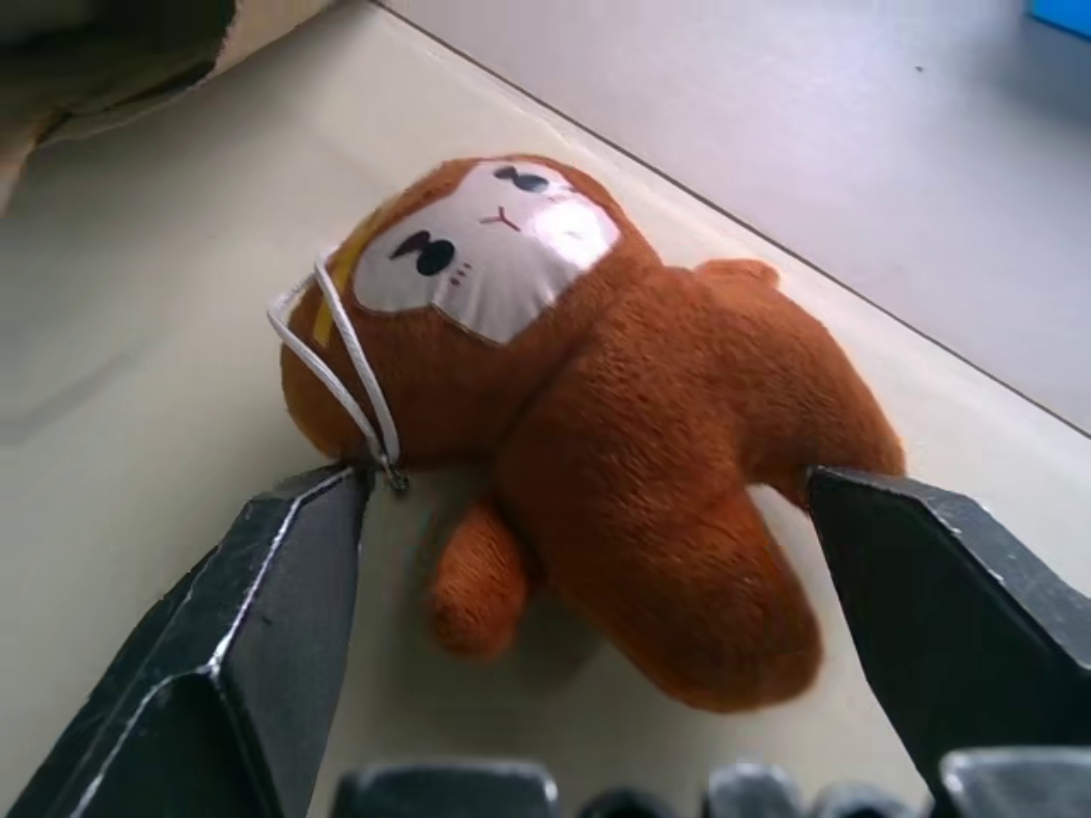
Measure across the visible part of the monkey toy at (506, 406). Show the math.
Real size ≈ 8.8 cm
Edges: (286, 297), (775, 539)
Size in pixels = √((775 − 286)² + (539 − 297)²) = 546 px
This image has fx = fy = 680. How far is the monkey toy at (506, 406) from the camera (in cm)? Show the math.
Distance = focal length × real size ÷ size in pixels = 680 × 8.8 ÷ 546 = 11.0 cm
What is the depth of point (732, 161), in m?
0.191
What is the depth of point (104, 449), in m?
0.145
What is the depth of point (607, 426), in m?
0.100
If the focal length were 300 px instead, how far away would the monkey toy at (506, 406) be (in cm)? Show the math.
Distance = focal length × real size ÷ size in pixels = 300 × 8.8 ÷ 546 = 4.8 cm
